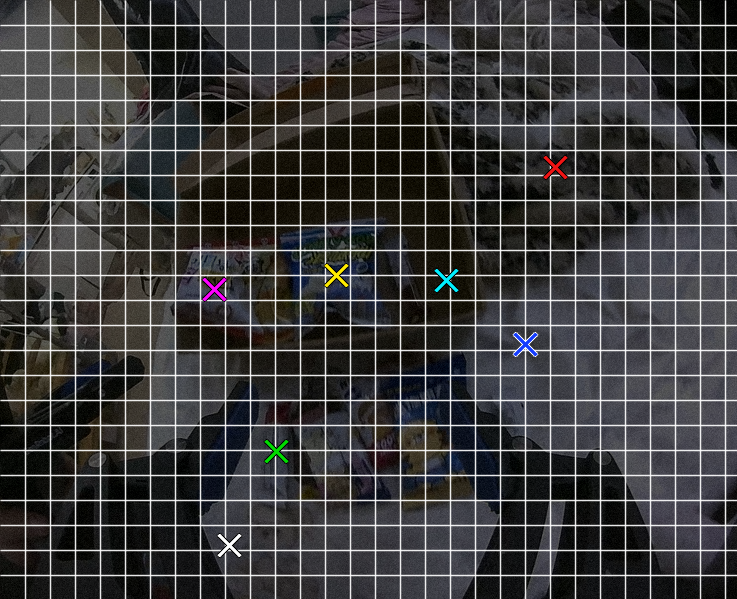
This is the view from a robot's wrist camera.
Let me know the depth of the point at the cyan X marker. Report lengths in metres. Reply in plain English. Approximately 0.281 m.
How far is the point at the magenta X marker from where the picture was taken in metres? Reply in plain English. Maybe 0.243 m.
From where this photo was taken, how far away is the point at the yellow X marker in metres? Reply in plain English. I'd estimate 0.266 m.
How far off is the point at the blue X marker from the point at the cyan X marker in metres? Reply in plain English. Roughly 0.096 m.
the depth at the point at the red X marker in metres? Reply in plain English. Around 0.209 m.
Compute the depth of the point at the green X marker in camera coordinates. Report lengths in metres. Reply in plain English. Its depth is about 0.240 m.
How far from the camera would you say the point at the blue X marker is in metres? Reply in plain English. I'd estimate 0.229 m.
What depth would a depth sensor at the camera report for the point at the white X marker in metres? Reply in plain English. 0.213 m.
